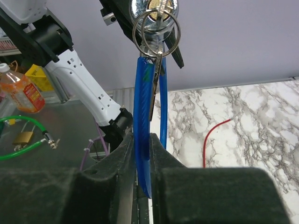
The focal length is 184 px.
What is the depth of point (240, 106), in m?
0.672
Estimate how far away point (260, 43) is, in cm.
68.6
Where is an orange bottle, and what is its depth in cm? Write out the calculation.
Location: (18, 91)
Edges: (8, 98), (28, 78)
Apparent span = sqrt((28 - 8)^2 + (98 - 78)^2) = 28 px
Actual span: about 10.2 cm
Depth = focal length * actual span / apparent span = 184 * 10.2 / 28 = 67.0 cm
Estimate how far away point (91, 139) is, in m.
0.621
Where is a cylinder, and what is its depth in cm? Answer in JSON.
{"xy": [154, 7], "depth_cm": 15.5}
